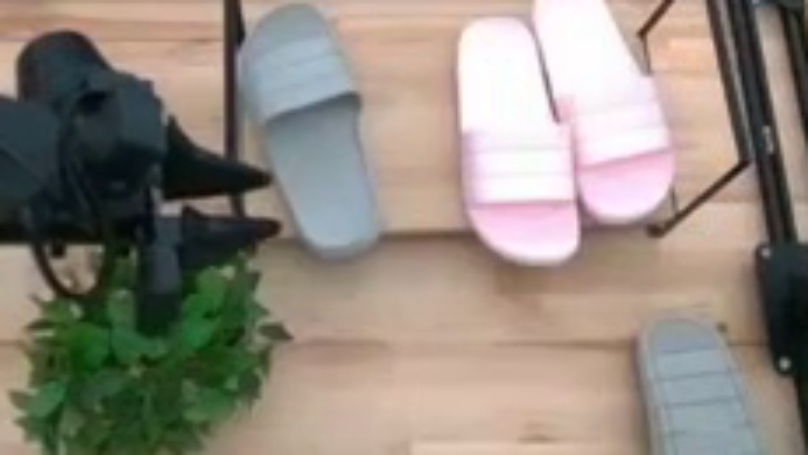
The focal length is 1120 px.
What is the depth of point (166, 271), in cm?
64.1
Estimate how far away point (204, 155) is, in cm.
73.7
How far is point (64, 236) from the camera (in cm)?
68.3
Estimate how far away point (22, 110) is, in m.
0.610
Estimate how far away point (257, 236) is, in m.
0.717
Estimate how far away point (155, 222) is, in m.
0.674
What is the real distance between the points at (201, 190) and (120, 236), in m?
0.081
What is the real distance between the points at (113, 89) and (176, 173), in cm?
9.6
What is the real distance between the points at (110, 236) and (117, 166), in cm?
5.8
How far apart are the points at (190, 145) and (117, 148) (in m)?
0.096
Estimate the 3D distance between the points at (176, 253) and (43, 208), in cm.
8.8
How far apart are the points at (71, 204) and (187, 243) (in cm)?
7.5
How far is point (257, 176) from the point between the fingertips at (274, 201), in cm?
2.2
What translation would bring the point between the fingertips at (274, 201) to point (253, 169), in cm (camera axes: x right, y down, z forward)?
-1.4, -2.1, 0.6
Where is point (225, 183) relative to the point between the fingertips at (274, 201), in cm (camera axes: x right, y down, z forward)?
-3.3, -1.1, 1.2
